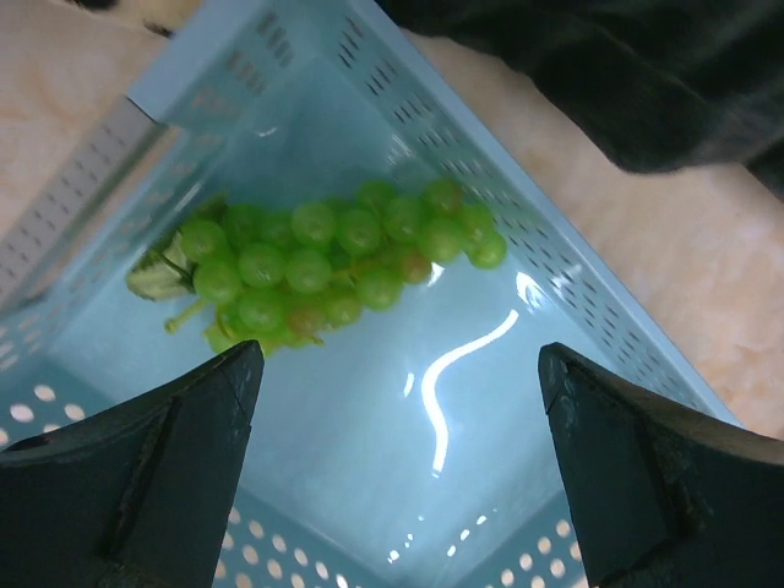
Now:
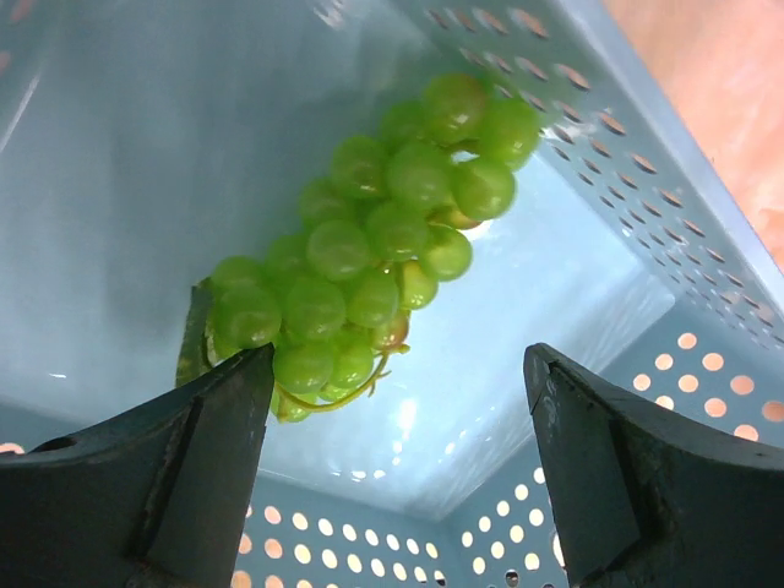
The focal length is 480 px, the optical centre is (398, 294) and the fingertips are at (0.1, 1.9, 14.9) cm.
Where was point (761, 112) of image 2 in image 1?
[722, 267]
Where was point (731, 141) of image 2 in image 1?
[701, 286]
